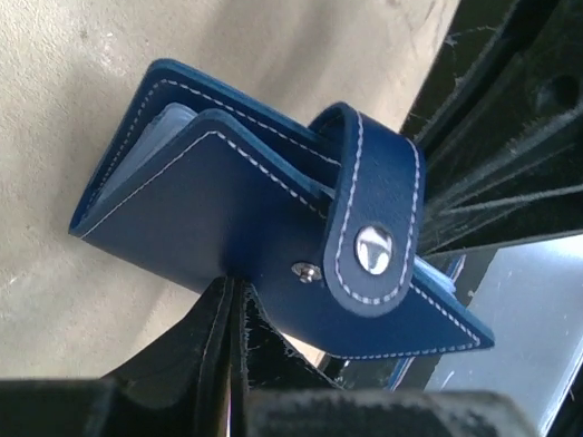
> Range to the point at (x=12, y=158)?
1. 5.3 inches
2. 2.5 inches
1.
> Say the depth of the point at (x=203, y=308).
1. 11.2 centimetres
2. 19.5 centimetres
1.
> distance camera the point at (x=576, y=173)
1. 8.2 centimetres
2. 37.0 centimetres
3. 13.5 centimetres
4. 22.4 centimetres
3.
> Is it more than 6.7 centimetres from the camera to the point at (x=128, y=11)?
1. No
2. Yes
2.
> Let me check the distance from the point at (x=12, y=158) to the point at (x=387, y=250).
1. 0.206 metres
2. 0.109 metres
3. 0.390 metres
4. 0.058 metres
2.
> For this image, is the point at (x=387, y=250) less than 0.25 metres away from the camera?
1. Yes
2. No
1.
